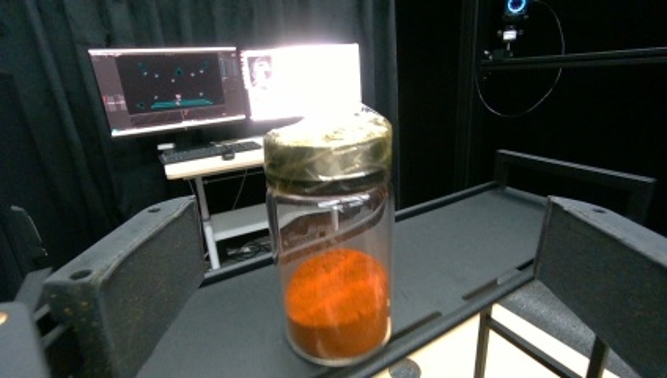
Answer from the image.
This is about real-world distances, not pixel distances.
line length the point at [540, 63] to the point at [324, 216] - 126 cm
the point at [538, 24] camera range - 118 cm
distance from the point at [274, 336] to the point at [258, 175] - 178 cm
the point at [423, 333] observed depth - 17 cm
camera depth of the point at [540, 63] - 111 cm
